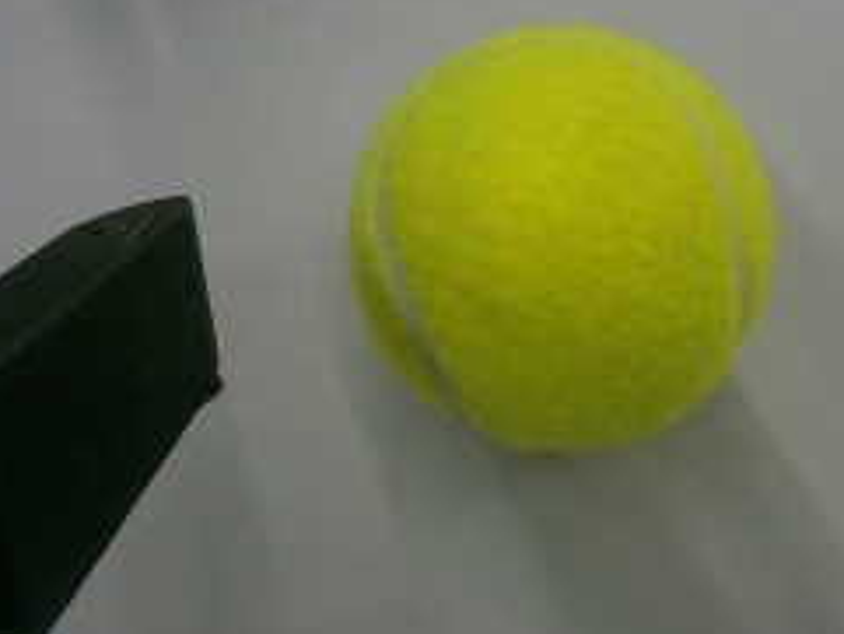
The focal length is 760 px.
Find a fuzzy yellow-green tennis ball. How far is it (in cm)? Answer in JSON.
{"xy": [565, 218], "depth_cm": 9.5}
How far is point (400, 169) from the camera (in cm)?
10.4
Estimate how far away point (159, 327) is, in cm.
8.0
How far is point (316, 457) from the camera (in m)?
0.144
